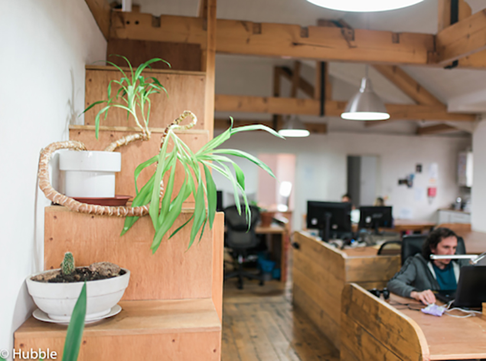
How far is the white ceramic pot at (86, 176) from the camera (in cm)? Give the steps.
Edge pixels: (59, 168), (120, 168)
True size ≈ 26.3 cm
Apparent size = 120 - 59 = 61 px
Focal length ≈ 400 px
Depth = focal length * true size / apparent size = 400 * 26.3 / 61 = 172.5 cm
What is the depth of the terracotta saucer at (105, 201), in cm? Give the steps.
Edge pixels: (71, 198), (131, 198)
True size ≈ 25.5 cm
Apparent size = 131 - 71 = 60 px
Depth = focal length * true size / apparent size = 400 * 25.5 / 60 = 170.0 cm
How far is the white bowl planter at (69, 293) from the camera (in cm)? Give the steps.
Edge pixels: (25, 281), (129, 280)
True size ≈ 35.4 cm
Apparent size = sqrt((129 - 25)^2 + (281 - 280)^2) = 104 px
Depth = focal length * true size / apparent size = 400 * 35.4 / 104 = 136.2 cm
